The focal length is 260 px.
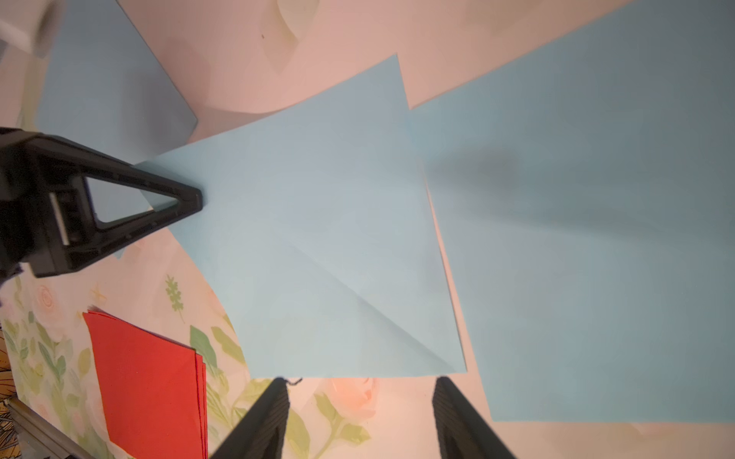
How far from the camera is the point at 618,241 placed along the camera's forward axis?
0.136 m

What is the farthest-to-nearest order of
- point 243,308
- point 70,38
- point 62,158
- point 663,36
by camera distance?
1. point 70,38
2. point 243,308
3. point 62,158
4. point 663,36

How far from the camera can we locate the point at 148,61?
0.236 meters

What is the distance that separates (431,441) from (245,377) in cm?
18.1

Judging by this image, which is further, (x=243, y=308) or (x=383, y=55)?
(x=243, y=308)

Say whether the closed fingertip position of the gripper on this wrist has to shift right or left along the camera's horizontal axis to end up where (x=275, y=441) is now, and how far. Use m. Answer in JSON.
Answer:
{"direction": "left", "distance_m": 0.027}

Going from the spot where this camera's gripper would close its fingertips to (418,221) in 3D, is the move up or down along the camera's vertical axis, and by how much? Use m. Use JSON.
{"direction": "up", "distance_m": 0.062}

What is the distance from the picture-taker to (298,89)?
7.35 inches

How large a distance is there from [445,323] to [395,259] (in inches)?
2.06

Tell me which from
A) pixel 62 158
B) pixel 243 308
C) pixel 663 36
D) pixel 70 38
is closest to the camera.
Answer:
pixel 663 36

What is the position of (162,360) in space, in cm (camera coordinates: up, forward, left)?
(-13.3, 30.3, 23.5)

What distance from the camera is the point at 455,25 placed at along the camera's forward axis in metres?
0.147

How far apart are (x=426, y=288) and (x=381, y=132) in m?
0.103

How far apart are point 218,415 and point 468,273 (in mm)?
304

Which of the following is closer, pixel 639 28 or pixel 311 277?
pixel 639 28

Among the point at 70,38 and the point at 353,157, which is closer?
the point at 353,157

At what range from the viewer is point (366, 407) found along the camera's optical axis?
0.691 feet

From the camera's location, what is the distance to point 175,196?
7.61 inches

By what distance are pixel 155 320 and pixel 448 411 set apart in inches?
13.72

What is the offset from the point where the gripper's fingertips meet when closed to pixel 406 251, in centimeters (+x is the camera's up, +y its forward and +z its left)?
(4.3, 8.2, -3.1)

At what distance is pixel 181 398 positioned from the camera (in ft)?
0.990

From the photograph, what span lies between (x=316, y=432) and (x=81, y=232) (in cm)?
22.8

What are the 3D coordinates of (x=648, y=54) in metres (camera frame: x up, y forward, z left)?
(0.082, 0.122, -0.136)

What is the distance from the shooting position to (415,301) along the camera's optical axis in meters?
0.181

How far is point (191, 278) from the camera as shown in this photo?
262mm

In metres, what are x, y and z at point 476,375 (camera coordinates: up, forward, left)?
(-0.086, 0.175, -0.078)

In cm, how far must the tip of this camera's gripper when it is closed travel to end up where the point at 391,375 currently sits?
11.5
